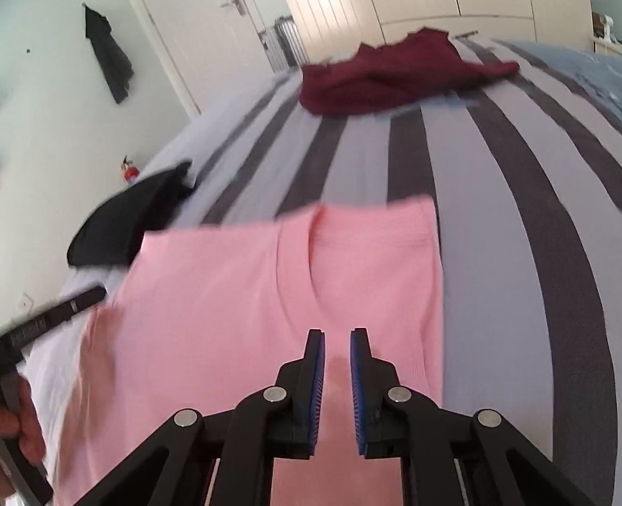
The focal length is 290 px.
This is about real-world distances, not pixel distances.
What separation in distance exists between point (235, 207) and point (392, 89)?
258mm

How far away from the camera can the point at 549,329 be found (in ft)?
0.354

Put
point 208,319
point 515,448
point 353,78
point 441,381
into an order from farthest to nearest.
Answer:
point 353,78, point 208,319, point 441,381, point 515,448

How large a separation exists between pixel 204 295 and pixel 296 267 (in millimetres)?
79

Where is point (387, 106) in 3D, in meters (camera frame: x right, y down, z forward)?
(0.098, -0.196, 0.343)

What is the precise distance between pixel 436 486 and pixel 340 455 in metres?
0.081

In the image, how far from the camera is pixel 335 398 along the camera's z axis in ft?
0.417

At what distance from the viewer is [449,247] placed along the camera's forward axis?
0.168m

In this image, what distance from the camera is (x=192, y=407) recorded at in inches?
5.83

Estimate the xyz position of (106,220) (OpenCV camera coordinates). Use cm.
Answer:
(-32.5, -5.3, 37.5)

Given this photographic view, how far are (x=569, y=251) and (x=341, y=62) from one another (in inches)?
19.24

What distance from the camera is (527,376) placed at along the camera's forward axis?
0.326ft

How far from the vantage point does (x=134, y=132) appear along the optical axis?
171.7 cm

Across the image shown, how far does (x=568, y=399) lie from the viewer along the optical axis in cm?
8.1

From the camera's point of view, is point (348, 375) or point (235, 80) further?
point (235, 80)

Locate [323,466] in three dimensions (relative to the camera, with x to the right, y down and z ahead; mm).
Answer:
(4, 97, 106)

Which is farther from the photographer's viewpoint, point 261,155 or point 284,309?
point 261,155

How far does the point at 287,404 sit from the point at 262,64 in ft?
7.394

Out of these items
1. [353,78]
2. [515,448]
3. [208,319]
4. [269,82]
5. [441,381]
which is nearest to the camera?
[515,448]

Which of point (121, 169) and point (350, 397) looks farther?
point (121, 169)

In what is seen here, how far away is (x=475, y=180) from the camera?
199 millimetres

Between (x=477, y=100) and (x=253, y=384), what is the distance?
394 millimetres

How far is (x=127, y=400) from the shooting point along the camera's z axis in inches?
6.46
